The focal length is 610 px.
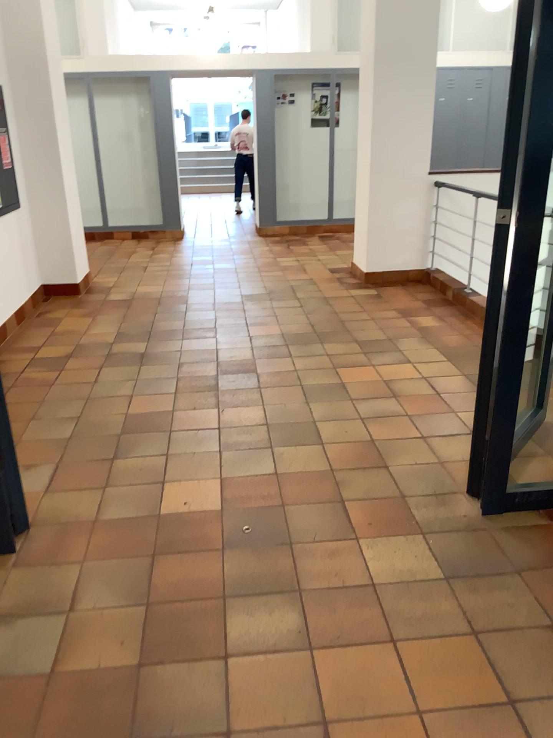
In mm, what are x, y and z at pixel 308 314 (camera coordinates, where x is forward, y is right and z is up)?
(4988, 268, 379)

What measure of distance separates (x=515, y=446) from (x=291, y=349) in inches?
84.1

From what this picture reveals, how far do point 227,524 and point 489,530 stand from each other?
1.01 metres

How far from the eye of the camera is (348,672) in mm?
1750

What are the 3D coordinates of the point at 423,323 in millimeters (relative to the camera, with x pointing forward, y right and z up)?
(4734, 1144, 293)

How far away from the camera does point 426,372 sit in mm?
3838

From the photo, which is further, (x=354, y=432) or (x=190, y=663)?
(x=354, y=432)

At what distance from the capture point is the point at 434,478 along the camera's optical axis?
269 centimetres

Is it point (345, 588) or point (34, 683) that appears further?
point (345, 588)

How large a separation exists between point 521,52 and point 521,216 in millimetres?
516

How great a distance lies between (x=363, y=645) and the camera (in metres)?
1.83

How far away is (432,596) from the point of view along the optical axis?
6.61ft

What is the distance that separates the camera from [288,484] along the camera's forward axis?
8.77 feet

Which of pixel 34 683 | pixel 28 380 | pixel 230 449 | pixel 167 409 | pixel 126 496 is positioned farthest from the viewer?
pixel 28 380

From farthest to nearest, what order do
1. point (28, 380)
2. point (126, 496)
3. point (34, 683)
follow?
point (28, 380) > point (126, 496) > point (34, 683)

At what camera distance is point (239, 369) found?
3951 millimetres

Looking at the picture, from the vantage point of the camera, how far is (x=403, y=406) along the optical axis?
3383 mm

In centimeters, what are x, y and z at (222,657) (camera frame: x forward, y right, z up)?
(180, -16, -87)

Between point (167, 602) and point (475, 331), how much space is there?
333 cm

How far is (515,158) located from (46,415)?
2.64m

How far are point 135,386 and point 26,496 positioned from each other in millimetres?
1293

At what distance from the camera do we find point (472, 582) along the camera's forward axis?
2074 millimetres

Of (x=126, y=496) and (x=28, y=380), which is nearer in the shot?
(x=126, y=496)
